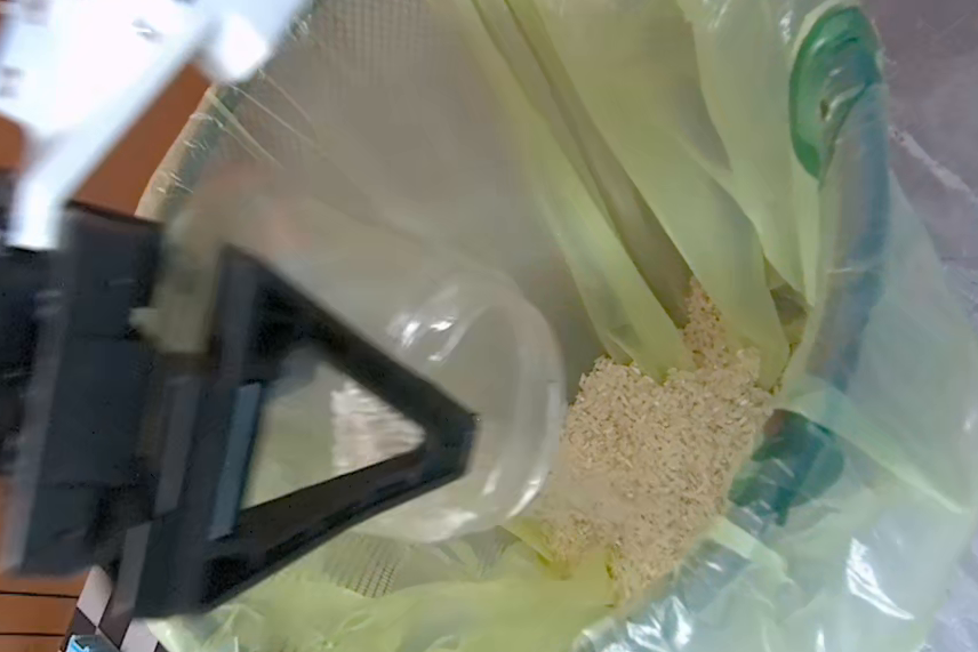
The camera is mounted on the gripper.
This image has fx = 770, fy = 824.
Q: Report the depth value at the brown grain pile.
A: 38.6 centimetres.
